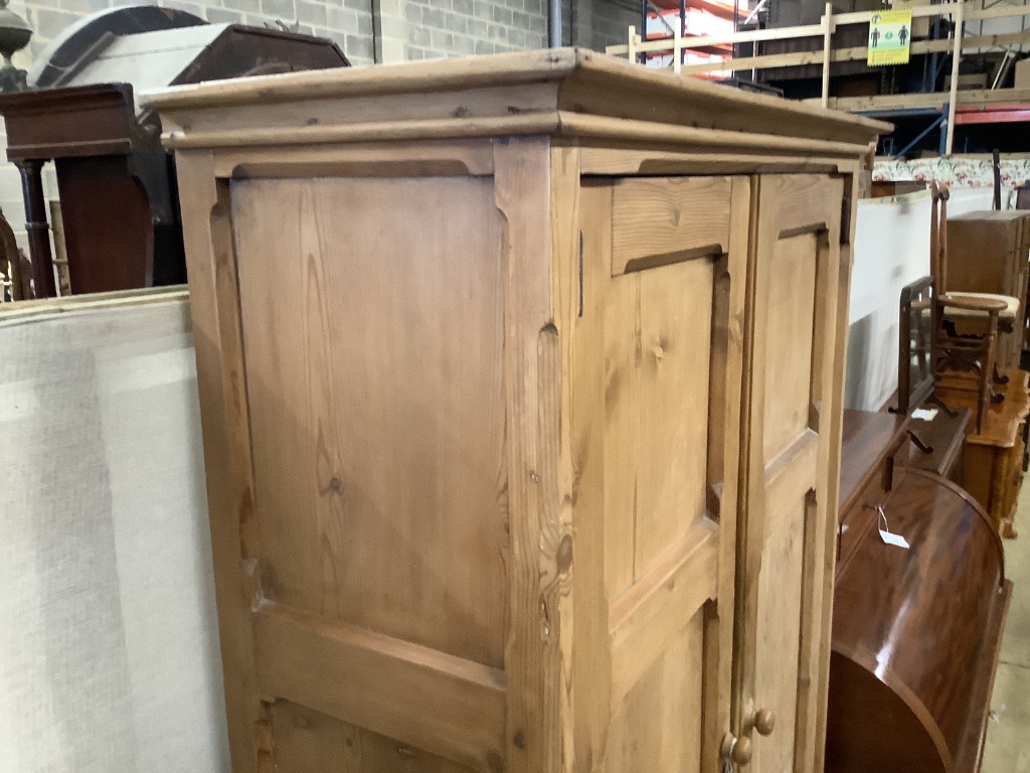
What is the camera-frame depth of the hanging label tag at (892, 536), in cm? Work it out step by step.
Opposite edges: (877, 505), (907, 548)
Actual span across the view ~ 12.1 cm
Span in pixels = sqrt((907 - 877)**2 + (548 - 505)**2) = 52 px
Focal length ~ 860 px
Distance = focal length * actual span / span in pixels = 860 * 12.1 / 52 = 200.1 cm
